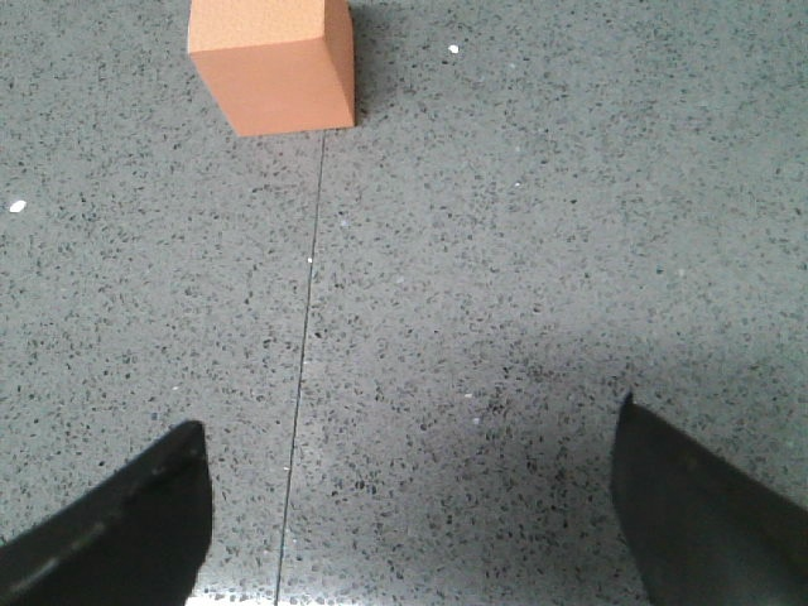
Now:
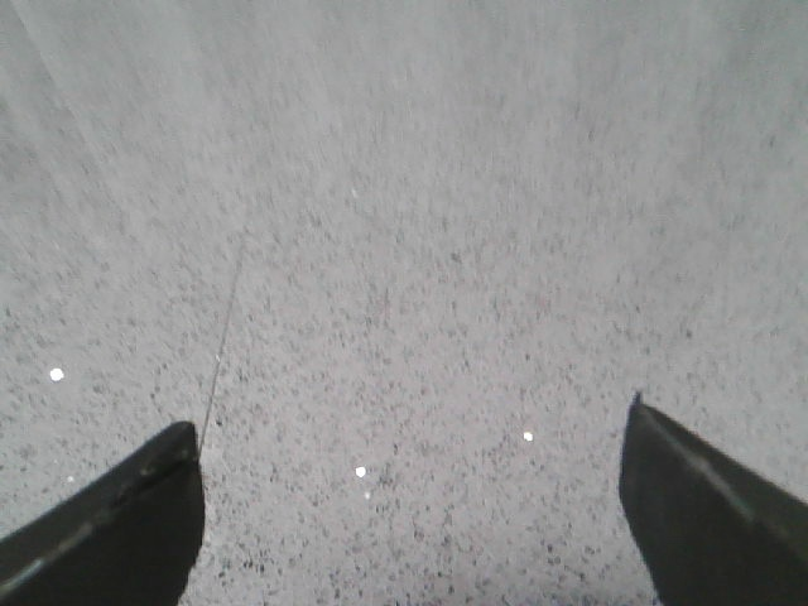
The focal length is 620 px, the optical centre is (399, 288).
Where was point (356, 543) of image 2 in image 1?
[468, 473]
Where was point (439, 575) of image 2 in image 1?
[554, 510]
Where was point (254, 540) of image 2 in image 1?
[364, 464]
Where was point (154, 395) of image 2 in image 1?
[249, 304]
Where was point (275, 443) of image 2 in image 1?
[379, 363]
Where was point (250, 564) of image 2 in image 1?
[362, 488]
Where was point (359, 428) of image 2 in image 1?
[466, 350]
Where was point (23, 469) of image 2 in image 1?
[128, 379]
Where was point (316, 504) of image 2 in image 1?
[424, 430]
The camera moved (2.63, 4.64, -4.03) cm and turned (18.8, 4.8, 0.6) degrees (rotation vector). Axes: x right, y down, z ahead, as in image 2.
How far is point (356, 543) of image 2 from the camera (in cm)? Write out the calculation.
Match in image 1: (468, 473)
Lens distortion: small
Without the rotation = (468, 473) rotated by (-18.8, -4.8, -0.6) degrees = (426, 726)
Shift in y = 726 - 543 = 183 px
Pixels from centre = 726 - 288 = 438 px
Depth = (focal length · move down - pixels from centre · move ahead) / shift = (620 · 4.64 - 438 · (-4.03)) / 183 = (2876.8 - (-1765.14)) / 183 = 4641.94 / 183 = 25.4 cm
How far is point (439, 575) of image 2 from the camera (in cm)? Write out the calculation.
Match in image 1: (554, 510)
Lens distortion: small
Without the rotation = (554, 510) rotated by (-18.8, -4.8, -0.6) degrees = (528, 771)
Shift in y = 771 - 575 = 196 px
Pixels from centre = 771 - 288 = 483 px
Depth = (focal length · move down - pixels from centre · move ahead) / shift = (620 · 4.64 - 483 · (-4.03)) / 196 = (2876.8 - (-1946.49)) / 196 = 4823.29 / 196 = 24.6 cm
